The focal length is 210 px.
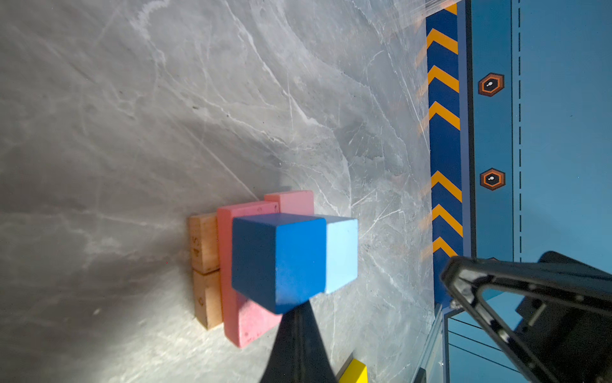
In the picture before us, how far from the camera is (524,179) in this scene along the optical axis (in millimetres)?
459

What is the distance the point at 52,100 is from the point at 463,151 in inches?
26.20

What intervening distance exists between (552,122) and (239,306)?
64.9 centimetres

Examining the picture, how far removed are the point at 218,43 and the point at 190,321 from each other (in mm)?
142

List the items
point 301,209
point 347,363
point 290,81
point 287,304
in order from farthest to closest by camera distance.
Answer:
1. point 347,363
2. point 290,81
3. point 301,209
4. point 287,304

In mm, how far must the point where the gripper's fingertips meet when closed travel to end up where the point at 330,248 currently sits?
30

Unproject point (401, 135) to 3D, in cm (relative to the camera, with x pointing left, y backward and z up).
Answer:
(-16.9, -34.8, 8.0)

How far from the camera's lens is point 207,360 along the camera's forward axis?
0.12 meters

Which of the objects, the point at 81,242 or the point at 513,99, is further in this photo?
the point at 513,99

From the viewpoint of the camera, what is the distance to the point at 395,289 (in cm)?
32.6

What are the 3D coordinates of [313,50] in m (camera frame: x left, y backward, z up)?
(-0.014, -0.184, 0.110)

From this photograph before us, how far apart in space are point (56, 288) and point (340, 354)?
225 millimetres

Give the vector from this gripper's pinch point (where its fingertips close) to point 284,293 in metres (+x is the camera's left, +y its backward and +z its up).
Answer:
(0.004, 0.018, 0.016)

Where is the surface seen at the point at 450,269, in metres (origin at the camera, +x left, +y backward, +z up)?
(-0.083, -0.116, -0.041)

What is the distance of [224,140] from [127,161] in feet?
0.15

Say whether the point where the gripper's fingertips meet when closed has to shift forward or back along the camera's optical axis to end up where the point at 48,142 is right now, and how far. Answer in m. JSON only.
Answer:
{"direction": "back", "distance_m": 0.018}

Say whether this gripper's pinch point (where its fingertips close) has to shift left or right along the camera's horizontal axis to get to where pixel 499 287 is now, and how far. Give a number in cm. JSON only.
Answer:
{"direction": "right", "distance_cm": 10.2}

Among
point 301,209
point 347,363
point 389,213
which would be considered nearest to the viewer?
point 301,209

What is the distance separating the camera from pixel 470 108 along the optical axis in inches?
19.85

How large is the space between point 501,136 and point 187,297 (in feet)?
2.12

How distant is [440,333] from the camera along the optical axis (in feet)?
1.88

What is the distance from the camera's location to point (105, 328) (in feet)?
0.28

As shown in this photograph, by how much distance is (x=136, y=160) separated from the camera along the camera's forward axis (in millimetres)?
94

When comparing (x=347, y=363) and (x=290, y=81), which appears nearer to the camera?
(x=290, y=81)

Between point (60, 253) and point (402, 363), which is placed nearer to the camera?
point (60, 253)

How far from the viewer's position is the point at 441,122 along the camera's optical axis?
0.55 meters

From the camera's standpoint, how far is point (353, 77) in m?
0.23
